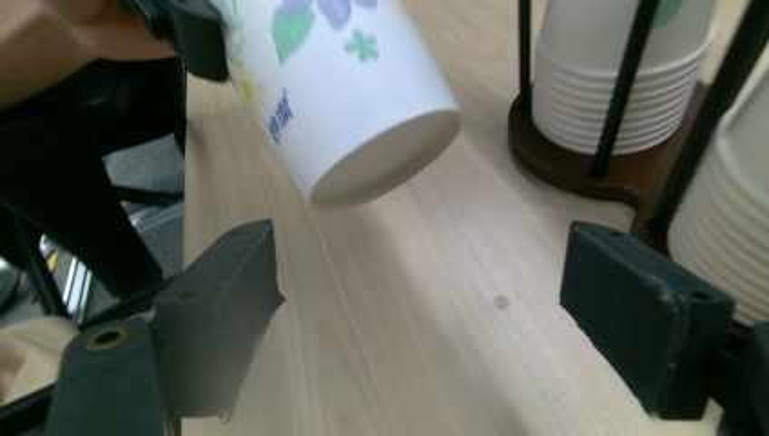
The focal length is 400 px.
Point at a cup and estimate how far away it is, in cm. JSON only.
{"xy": [340, 100], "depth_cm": 9.7}
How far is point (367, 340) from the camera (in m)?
0.18
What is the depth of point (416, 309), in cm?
18.2
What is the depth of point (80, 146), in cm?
34.1
